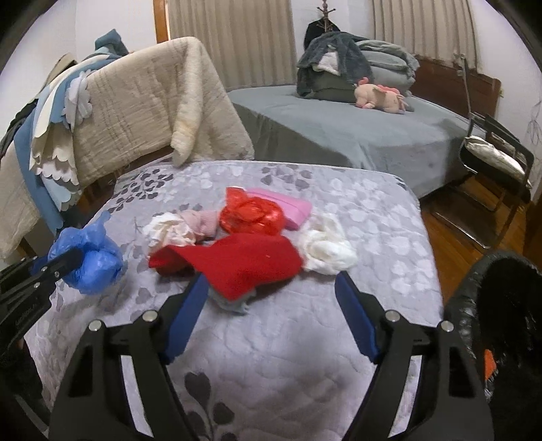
Which sits in front relative to the camera, point [321, 57] or the grey bed at [339, 128]? Reply in plain English.
Answer:
It looks like the grey bed at [339, 128] is nearer.
How much extra depth does the crumpled red bag at [251, 213] have over the red cloth at [237, 261]? Reply in plain English.
Answer:
Something like 2.6 in.
Guess how far point [210, 168] is from the lens. Reply in plain English.
Answer:
14.6 in, roughly.
Estimate the distance from the camera to the beige blanket at [142, 111]. Reply in plain English.
Answer:
I'd say 14.4 in.
How far off is point [107, 315] from whoever took this picture? Reply in plain English.
Answer:
6.5 in or so.
Estimate depth: the grey floral quilt at [271, 356]. Reply in plain English.
Answer:
5.6 in from the camera.
